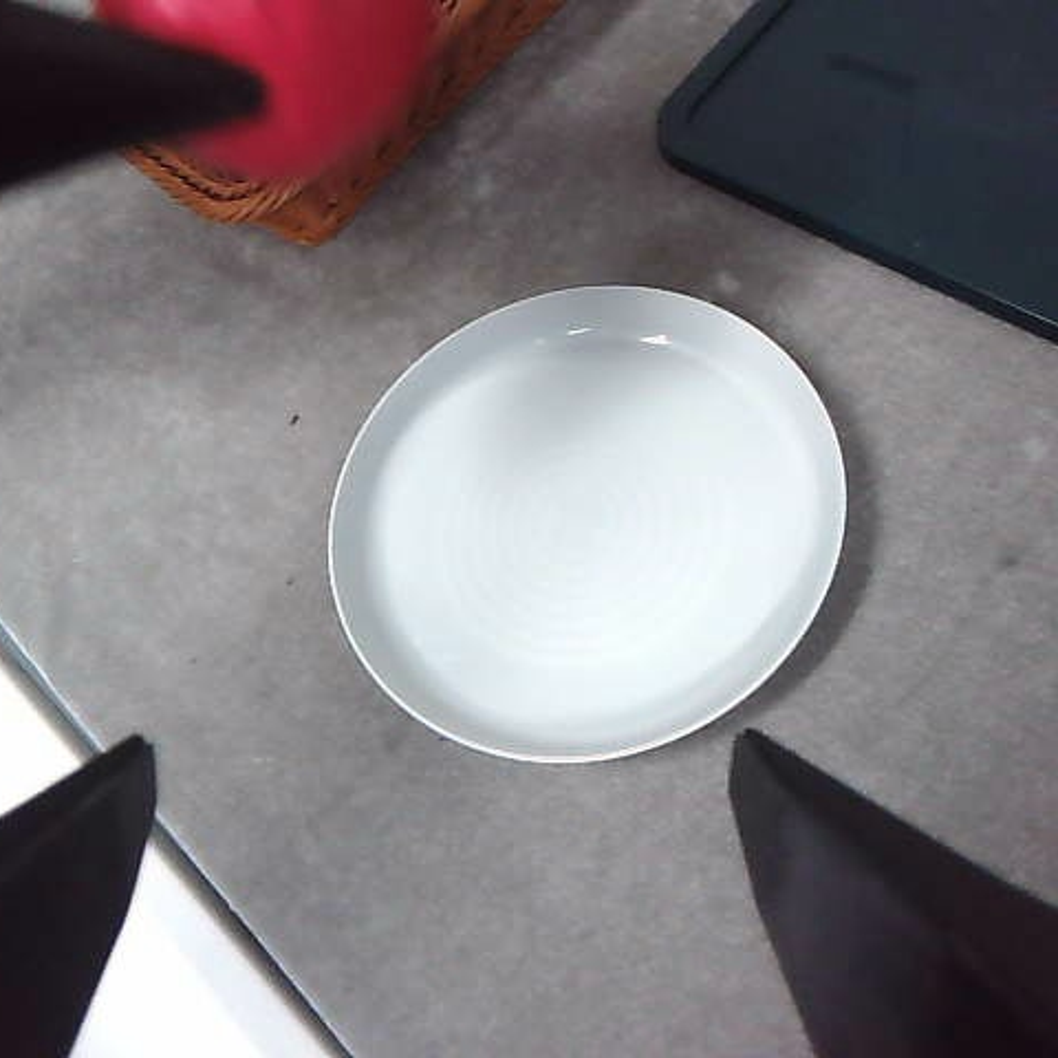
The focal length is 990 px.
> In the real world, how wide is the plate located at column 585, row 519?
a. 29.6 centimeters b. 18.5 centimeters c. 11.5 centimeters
b.
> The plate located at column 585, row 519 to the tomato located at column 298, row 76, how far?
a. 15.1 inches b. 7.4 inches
b.
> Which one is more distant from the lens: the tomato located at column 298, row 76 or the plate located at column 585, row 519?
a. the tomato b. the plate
b.
